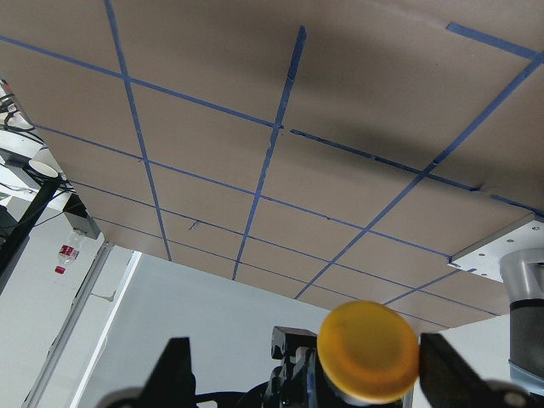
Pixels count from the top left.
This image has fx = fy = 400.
Q1. Give the range difference of the spot at pixel (520, 317) relative to the spot at pixel (453, 163). A rough figure will do.
A1. roughly 10 centimetres

Q2. Let me know the depth of the spot at pixel (269, 49). A rough figure will do.
A2. roughly 48 centimetres

Q3. What's the z-distance of the spot at pixel (279, 174) from the camera? A rough figure will do.
A3. roughly 73 centimetres

Q4. I'd like the distance from the camera to the spot at pixel (73, 198). A rough figure will do.
A4. roughly 125 centimetres

